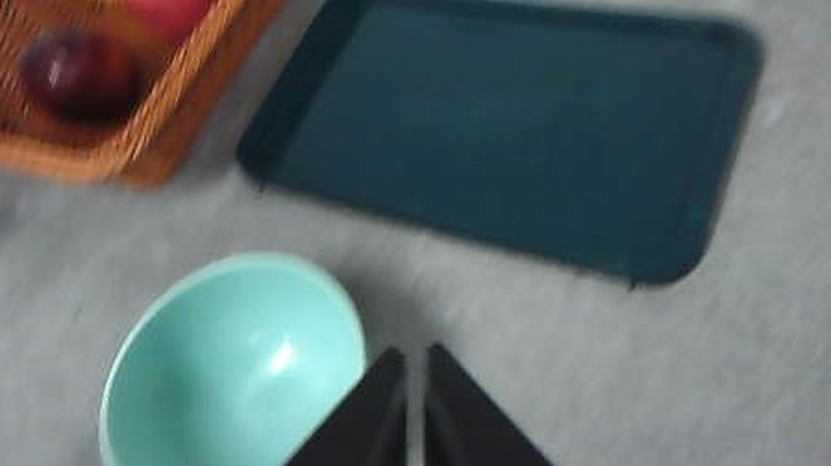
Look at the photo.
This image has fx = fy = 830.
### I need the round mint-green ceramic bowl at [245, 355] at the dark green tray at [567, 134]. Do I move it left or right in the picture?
right

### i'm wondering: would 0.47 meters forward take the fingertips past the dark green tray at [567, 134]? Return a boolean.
true

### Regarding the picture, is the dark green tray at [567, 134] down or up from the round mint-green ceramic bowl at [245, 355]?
up

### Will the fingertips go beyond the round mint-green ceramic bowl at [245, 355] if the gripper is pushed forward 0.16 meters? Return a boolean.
false

